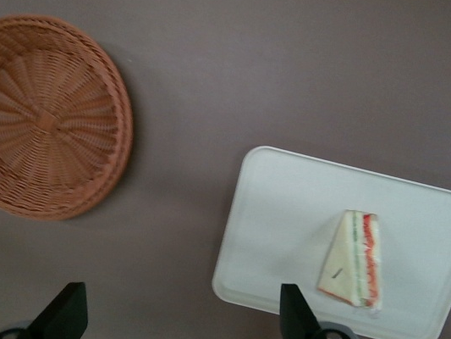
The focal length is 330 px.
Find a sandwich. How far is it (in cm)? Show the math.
Pixel: (352, 258)
Edges: (349, 211), (349, 303)
Size in the image = 303 - 211 = 92 px
Physical size ≈ 14.0 cm
Distance from the camera = focal length * physical size / size in the image = 330 * 14.0 / 92 = 50.2 cm
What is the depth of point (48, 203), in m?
0.514
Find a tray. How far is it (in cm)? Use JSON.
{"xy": [293, 219], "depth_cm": 52.3}
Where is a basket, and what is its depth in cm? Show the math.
Pixel: (36, 129)
Edges: (37, 17), (37, 218)
Size in the image = 218 - 17 = 201 px
Physical size ≈ 28.6 cm
Distance from the camera = focal length * physical size / size in the image = 330 * 28.6 / 201 = 47.0 cm
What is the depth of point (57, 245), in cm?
56.1
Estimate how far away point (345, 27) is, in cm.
46.9
